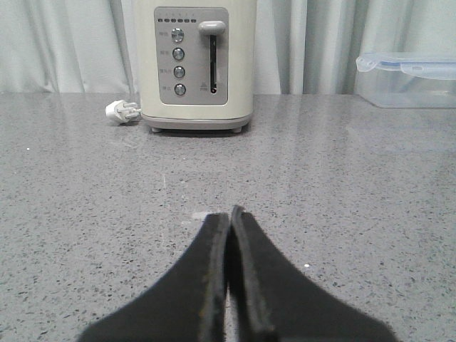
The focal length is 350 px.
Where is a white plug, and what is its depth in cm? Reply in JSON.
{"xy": [121, 112], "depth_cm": 48.4}
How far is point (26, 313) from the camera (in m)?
0.19
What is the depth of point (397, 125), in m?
0.50
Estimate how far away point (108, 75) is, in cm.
67.1
